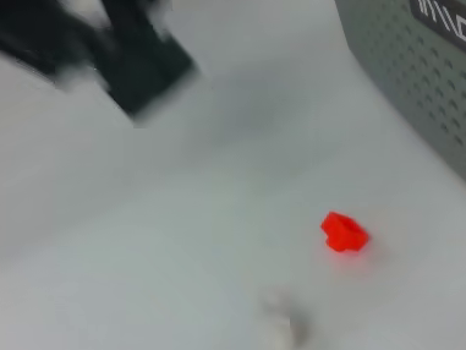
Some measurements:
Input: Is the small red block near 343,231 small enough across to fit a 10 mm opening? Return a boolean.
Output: False
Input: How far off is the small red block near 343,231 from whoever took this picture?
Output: 344 mm
